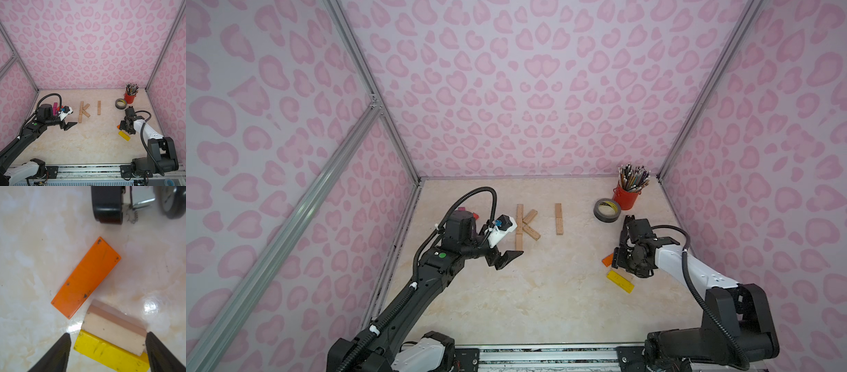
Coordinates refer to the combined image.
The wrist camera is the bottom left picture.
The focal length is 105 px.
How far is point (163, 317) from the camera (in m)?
0.12
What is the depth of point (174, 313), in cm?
11.9
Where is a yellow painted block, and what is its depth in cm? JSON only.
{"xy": [108, 353], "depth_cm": 12.1}
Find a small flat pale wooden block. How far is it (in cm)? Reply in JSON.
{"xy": [114, 333], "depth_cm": 11.7}
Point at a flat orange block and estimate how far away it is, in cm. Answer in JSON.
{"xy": [86, 277], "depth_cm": 10.9}
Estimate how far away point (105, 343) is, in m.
0.12
